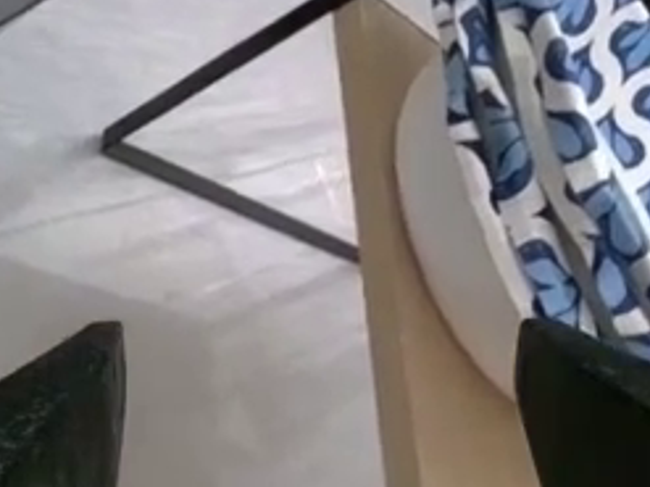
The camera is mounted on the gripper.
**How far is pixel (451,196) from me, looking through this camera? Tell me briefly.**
Depth: 9.2 inches.

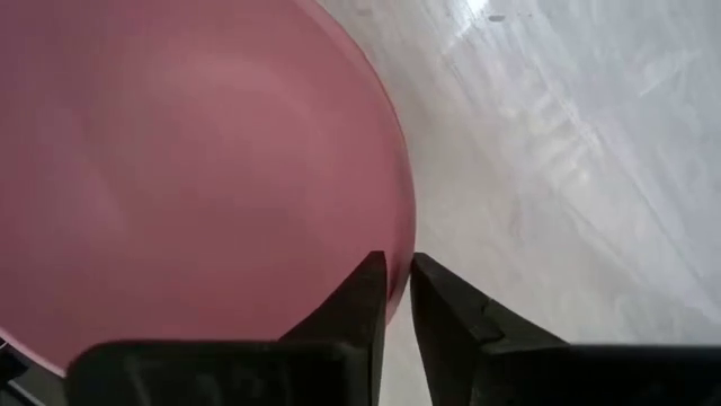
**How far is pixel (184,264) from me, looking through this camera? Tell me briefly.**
Depth: 5.7 inches.

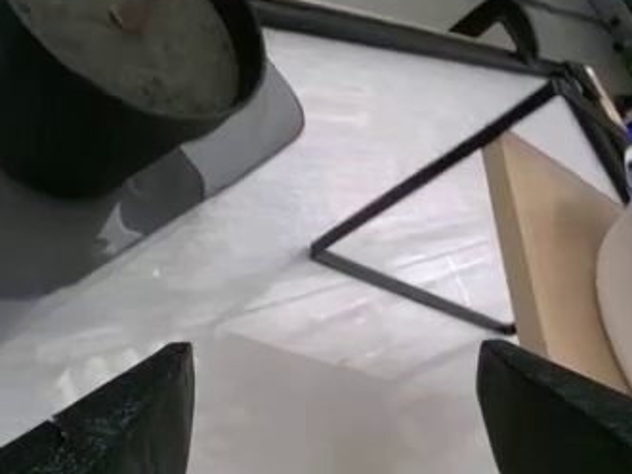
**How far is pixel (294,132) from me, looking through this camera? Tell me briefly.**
Depth: 12.4 inches.

